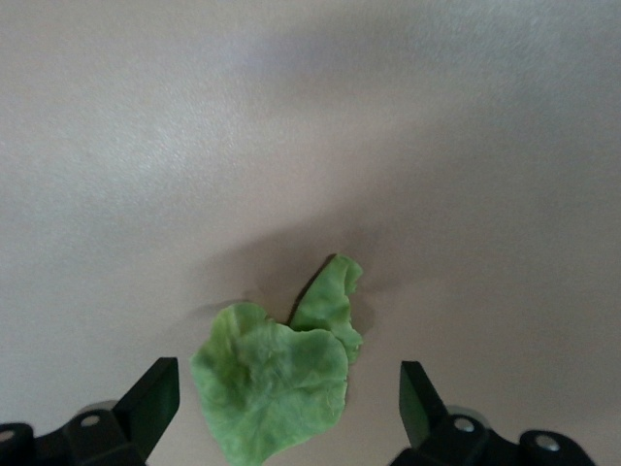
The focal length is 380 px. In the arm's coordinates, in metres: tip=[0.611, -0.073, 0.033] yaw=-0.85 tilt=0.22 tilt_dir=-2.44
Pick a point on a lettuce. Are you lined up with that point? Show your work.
Lettuce: at (282, 373)
Spot straight below the gripper: (292, 347)
Error right in the picture: about -0.006 m
Error up in the picture: about -0.016 m
Picture right, in the arm's axes = (cos(yaw), sin(yaw)) = (cos(-0.85), sin(-0.85)) = (0.660, -0.751)
Picture up, in the arm's axes = (-sin(yaw), cos(yaw)) = (0.751, 0.660)
Move = error right * picture right + error up * picture up = -0.006 * (0.660, -0.751) + (-0.016) * (0.751, 0.660) = (-0.016, -0.006) m
Goal = tip + move = (0.611, -0.073) + (-0.016, -0.006) = (0.595, -0.079) m
Distance to move = sqrt((-0.016)^2 + (-0.006)^2) = 0.017 m
Lined up (within 0.02 m)? 0.017 < 0.02, so yes
